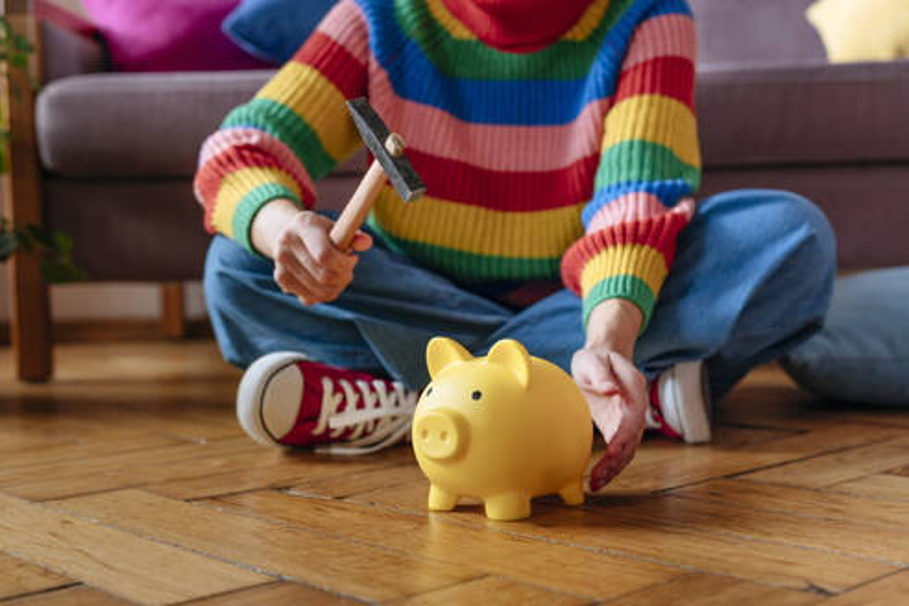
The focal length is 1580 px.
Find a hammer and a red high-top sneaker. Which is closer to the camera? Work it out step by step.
Hammer: at (375, 172), depth ≈ 155.6 cm
Red high-top sneaker: at (322, 405), depth ≈ 187.7 cm
Comparison: 155.6 < 187.7
Answer: hammer
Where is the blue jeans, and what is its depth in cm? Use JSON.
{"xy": [693, 318], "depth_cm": 191.8}
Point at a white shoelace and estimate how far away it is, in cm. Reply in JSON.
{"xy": [366, 418], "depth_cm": 189.5}
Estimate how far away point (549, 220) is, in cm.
201.0
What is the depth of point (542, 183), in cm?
202.3
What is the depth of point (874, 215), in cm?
253.1
